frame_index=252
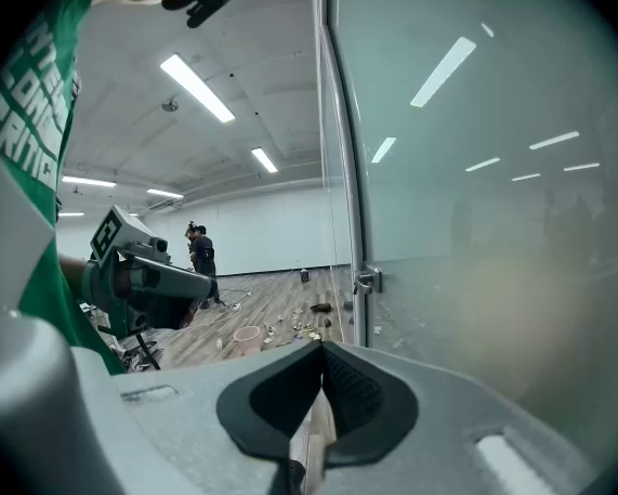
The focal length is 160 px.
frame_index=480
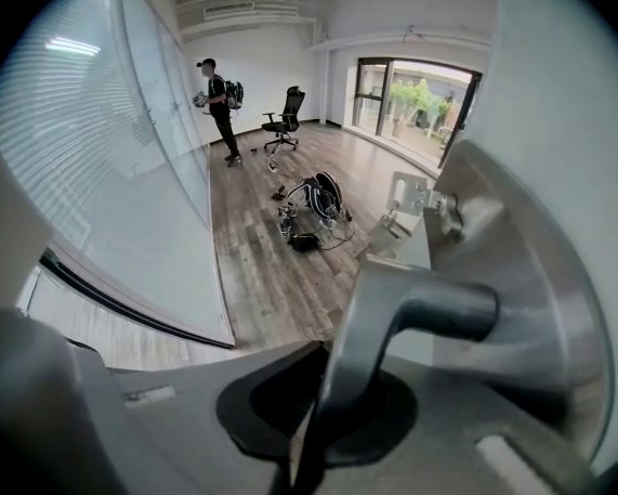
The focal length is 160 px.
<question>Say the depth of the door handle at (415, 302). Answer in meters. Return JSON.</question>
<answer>{"estimate_m": 0.06}</answer>
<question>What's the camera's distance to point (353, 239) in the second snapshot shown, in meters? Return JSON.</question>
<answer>{"estimate_m": 1.41}</answer>
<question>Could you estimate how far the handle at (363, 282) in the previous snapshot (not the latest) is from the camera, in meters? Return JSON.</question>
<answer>{"estimate_m": 0.46}</answer>
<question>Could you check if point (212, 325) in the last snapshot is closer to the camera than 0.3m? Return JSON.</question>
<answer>{"estimate": false}</answer>
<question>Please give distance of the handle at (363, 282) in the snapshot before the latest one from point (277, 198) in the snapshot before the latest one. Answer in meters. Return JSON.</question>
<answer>{"estimate_m": 4.87}</answer>
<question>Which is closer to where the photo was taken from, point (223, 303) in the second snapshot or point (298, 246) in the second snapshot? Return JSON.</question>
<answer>{"estimate": "point (223, 303) in the second snapshot"}</answer>
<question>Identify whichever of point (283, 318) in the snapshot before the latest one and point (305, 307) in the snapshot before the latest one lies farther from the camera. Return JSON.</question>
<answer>{"estimate": "point (305, 307) in the snapshot before the latest one"}</answer>
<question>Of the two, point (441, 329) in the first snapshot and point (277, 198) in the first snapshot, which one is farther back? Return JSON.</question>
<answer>{"estimate": "point (277, 198) in the first snapshot"}</answer>
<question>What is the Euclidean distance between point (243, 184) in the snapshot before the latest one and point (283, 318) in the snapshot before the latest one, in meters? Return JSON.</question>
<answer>{"estimate_m": 4.20}</answer>
